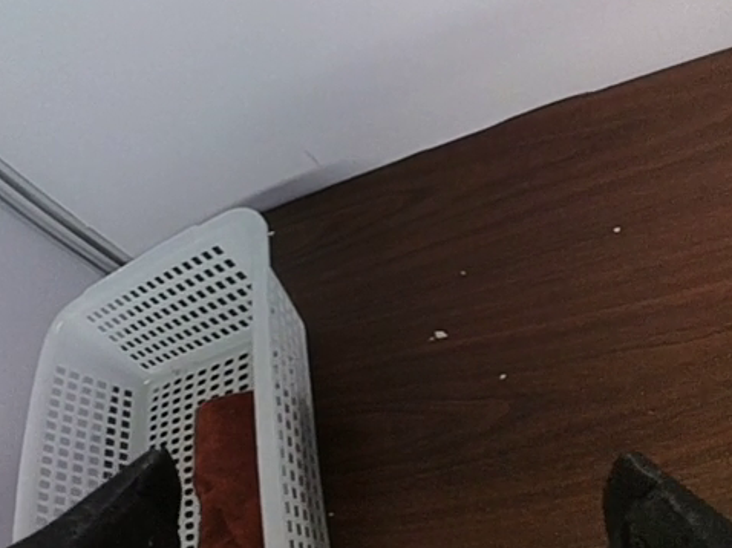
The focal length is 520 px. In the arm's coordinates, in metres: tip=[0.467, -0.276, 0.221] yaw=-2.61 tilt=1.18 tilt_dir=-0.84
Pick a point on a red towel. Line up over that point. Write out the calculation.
Red towel: at (225, 458)
Going straight down, the gripper lands at: (553, 542)
Gap right in the image ≈ -0.172 m
Gap up in the image ≈ 0.050 m
Image right, in the arm's axes = (cos(yaw), sin(yaw)) = (cos(-2.61), sin(-2.61)) = (-0.862, -0.507)
Image up, in the arm's axes = (-sin(yaw), cos(yaw)) = (0.507, -0.862)
Move = gap right × image right + gap up × image up = -0.172 × (-0.862, -0.507) + 0.050 × (0.507, -0.862) = (0.174, 0.044) m
Target = tip + move = (0.467, -0.276) + (0.174, 0.044) = (0.641, -0.232) m
Length of the move = √(0.174² + 0.044²) = 0.179 m
Lined up before the move (within 0.02 m)? 0.179 ≥ 0.02, so no
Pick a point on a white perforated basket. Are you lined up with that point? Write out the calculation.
White perforated basket: at (195, 325)
Going straight down, the gripper lands at: (553, 542)
Gap right in the image ≈ -0.259 m
Gap up in the image ≈ 0.175 m
Image right, in the arm's axes = (cos(yaw), sin(yaw)) = (cos(-2.61), sin(-2.61)) = (-0.862, -0.507)
Image up, in the arm's axes = (-sin(yaw), cos(yaw)) = (0.507, -0.862)
Move = gap right × image right + gap up × image up = -0.259 × (-0.862, -0.507) + 0.175 × (0.507, -0.862) = (0.312, -0.020) m
Target = tip + move = (0.467, -0.276) + (0.312, -0.020) = (0.779, -0.296) m
Length of the move = √(0.312² + (-0.020)²) = 0.313 m
Lined up (within 0.02 m)? 0.313 ≥ 0.02, so no
